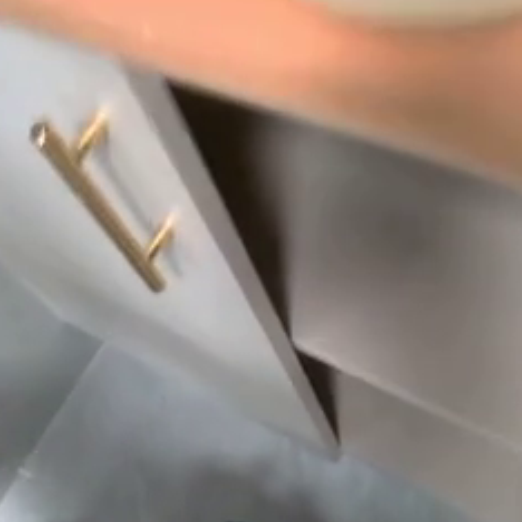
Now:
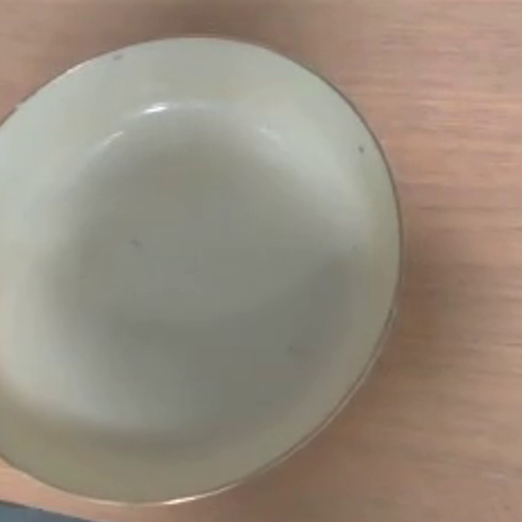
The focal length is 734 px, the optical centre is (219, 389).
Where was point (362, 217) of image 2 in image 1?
out of view
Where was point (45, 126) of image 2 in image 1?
out of view
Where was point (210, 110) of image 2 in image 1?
out of view
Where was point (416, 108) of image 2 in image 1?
out of view
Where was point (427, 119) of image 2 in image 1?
out of view
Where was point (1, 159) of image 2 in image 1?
out of view
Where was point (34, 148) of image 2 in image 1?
out of view
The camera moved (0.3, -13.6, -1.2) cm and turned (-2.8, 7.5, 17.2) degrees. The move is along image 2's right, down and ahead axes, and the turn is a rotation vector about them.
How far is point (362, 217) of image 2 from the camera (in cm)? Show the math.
Same point in image 1: out of view, so can't triangulate
Depth by eye ≈ 19.7 cm
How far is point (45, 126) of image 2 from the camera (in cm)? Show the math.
Same point in image 1: out of view, so can't triangulate
Depth by eye ≈ 22.2 cm
